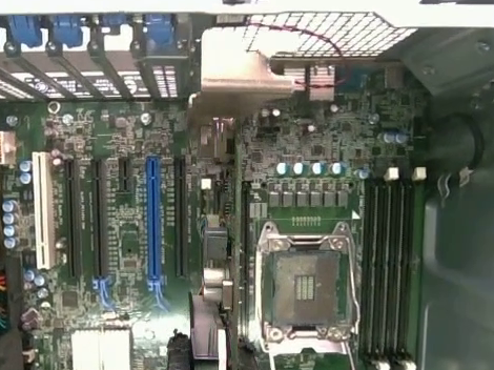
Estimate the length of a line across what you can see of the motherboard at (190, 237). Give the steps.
Real size ≈ 31.8 cm
Edge pixels: (6, 237), (420, 237)
Size in the image = 420 - 6 = 414 px
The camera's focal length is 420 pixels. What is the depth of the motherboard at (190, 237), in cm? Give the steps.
Depth = focal length · real size / size in the image = 420 · 31.8 / 414 = 32.3 cm
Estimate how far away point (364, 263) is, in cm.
31.8
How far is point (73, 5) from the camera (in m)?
0.16
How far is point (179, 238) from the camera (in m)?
0.31
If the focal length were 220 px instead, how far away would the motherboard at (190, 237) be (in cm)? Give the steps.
Depth = focal length · real size / size in the image = 220 · 31.8 / 414 = 16.9 cm
